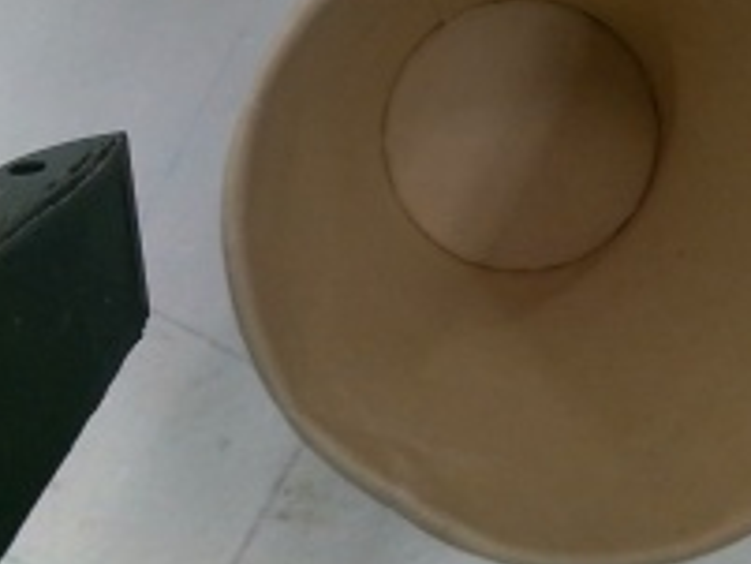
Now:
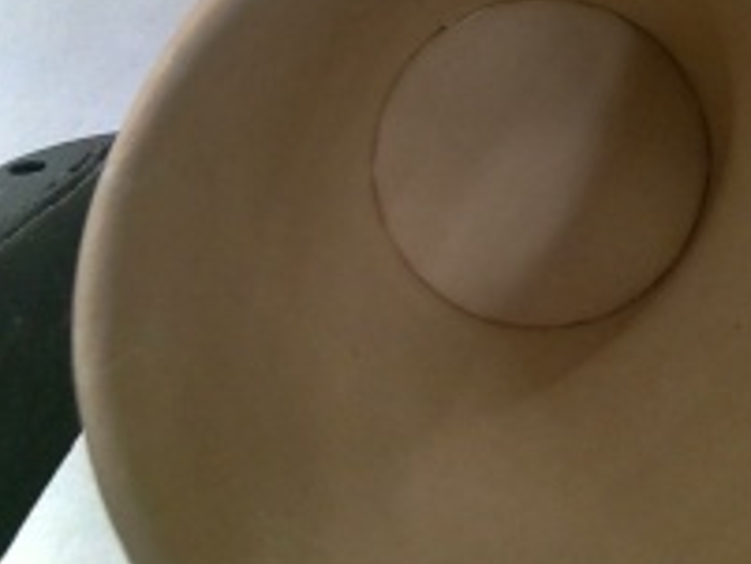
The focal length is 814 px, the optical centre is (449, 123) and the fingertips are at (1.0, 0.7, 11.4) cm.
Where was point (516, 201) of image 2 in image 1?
[502, 165]
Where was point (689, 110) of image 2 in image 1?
[641, 89]
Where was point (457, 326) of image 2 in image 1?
[456, 271]
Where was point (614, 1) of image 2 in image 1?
[578, 0]
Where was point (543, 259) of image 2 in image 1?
[525, 214]
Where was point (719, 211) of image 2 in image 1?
[665, 171]
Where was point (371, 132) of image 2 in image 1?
[383, 110]
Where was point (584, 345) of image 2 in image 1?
[559, 282]
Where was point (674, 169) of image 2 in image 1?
[631, 138]
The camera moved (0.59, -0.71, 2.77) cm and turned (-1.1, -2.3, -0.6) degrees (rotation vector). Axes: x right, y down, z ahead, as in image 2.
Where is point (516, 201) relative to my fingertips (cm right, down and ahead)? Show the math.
Same point in image 1: (502, 165)
Lens distortion: small
With the camera's turn undone = (502, 165) rotated by (1.1, 2.3, 0.6) degrees = (534, 150)
Shift in y = 150 - 201 = -51 px
Pixels from centre = 150 - 123 = 27 px
Depth = (focal length * move down - pixels from centre * move ahead) / shift = (814 * (-0.71) - 27 * 2.77) / (-51) = (-577.94 - 74.79) / (-51) = -652.73 / (-51) = 12.8 cm
Right of the camera = (x - centre x) * depth / focal length = (516 - 449) * 12.8 / 814 = 1.1 cm
Down from the camera = (y - centre y) * depth / focal length = (201 - 123) * 12.8 / 814 = 1.2 cm
From the fingertips = (right, down, depth) - fingertips = (1.1, 1.2, 12.8) - (1.0, 0.7, 11.4) = (0.1, 0.5, 1.4) cm
If I closed now, would that point be between the fingertips? maybe
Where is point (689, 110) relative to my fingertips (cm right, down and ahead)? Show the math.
Same point in image 1: (641, 89)
Lens distortion: small
With the camera's turn undone = (641, 89) rotated by (1.1, 2.3, 0.6) degrees = (676, 75)
Shift in y = 75 - 110 = -35 px
Pixels from centre = 75 - 123 = -48 px
Depth = (focal length * move down - pixels from centre * move ahead) / shift = (814 * (-0.71) - (-48) * 2.77) / (-35) = (-577.94 - (-132.96)) / (-35) = -444.98 / (-35) = 12.7 cm
Right of the camera = (x - centre x) * depth / focal length = (689 - 449) * 12.7 / 814 = 3.7 cm
Down from the camera = (y - centre y) * depth / focal length = (110 - 123) * 12.7 / 814 = -0.2 cm
From the fingertips = (right, down, depth) - fingertips = (3.7, -0.2, 12.7) - (1.0, 0.7, 11.4) = (2.7, -0.9, 1.3) cm
If I closed now, would that point be between the fingertips? no
